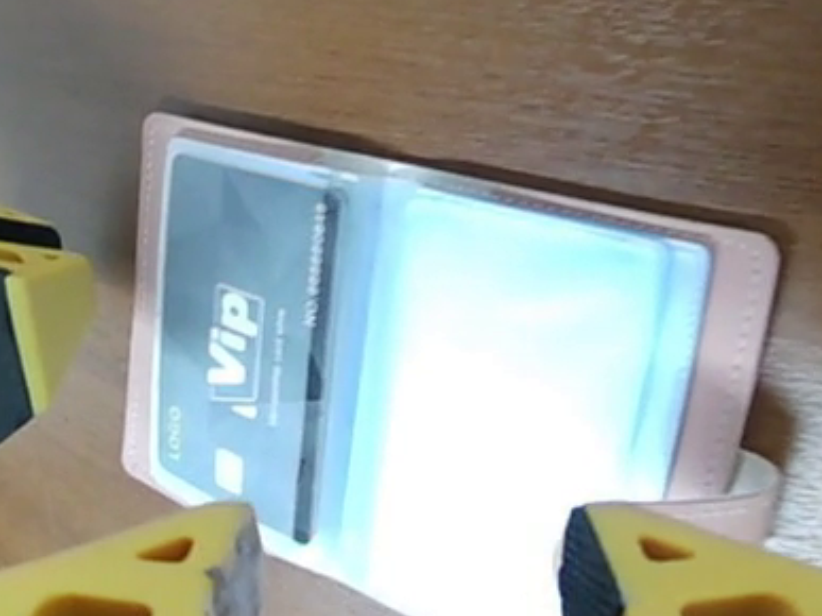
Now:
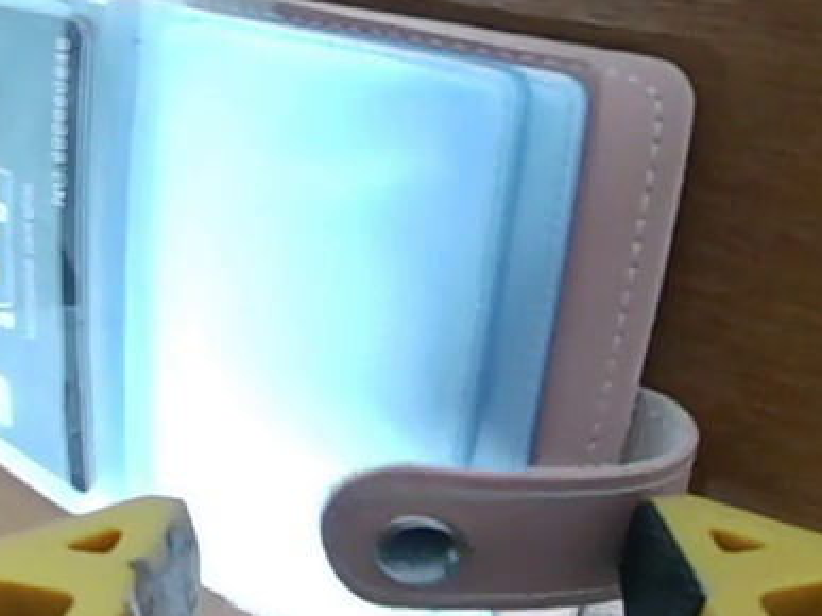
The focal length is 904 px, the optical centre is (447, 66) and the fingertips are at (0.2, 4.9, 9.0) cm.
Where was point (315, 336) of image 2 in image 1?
[515, 421]
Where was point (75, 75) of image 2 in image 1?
[331, 232]
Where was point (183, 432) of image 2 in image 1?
[402, 495]
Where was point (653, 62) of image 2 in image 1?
[754, 235]
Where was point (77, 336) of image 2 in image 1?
[317, 424]
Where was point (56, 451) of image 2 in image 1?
[284, 513]
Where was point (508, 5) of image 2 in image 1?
[657, 194]
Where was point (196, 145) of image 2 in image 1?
[428, 286]
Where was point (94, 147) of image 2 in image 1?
[343, 285]
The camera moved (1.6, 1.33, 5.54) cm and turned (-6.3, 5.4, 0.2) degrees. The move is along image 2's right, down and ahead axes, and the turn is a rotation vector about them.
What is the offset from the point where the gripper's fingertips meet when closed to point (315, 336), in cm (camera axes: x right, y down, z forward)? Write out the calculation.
Same point in image 1: (515, 421)
Lens distortion: too large to triangulate
Estimated depth ≈ 12.7 cm
Right of the camera = (x - centre x) × depth / focal length = (315 - 447) × 12.7 / 904 = -1.9 cm
Down from the camera = (y - centre y) × depth / focal length = (336 - 66) × 12.7 / 904 = 3.8 cm
Offset = (right, down, depth) - fingertips = (-1.9, 3.8, 12.7) - (0.2, 4.9, 9.0) = (-2.1, -1.1, 3.7) cm
Between the fingers? no
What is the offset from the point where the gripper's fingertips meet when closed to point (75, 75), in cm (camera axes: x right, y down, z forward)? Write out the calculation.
Same point in image 1: (331, 232)
Lens distortion: too large to triangulate
Estimated depth ≈ 13.6 cm
Right of the camera ≈ -6.0 cm
Down from the camera ≈ 0.1 cm
Offset = (right, down, depth) - fingertips = (-6.0, 0.1, 13.6) - (0.2, 4.9, 9.0) = (-6.2, -4.8, 4.6) cm
Between the fingers? no
